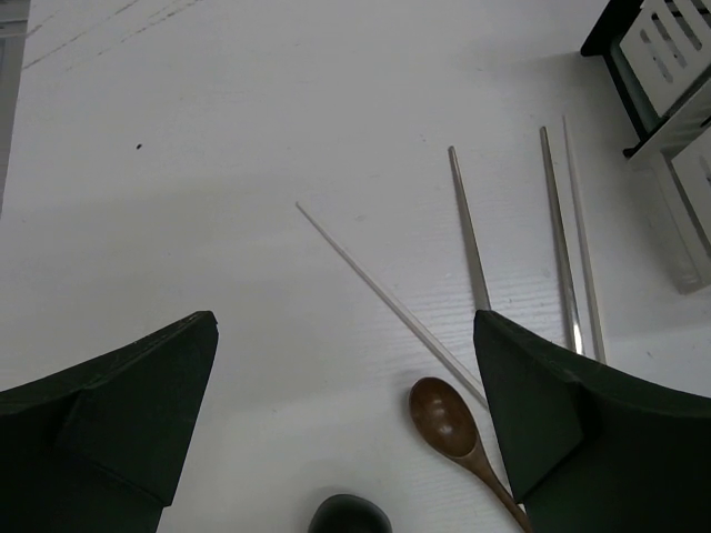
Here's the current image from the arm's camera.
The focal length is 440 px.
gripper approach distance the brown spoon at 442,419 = 0.7 cm
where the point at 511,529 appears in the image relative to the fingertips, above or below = below
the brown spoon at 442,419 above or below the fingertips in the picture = below
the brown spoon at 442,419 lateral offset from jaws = 5.3 cm right
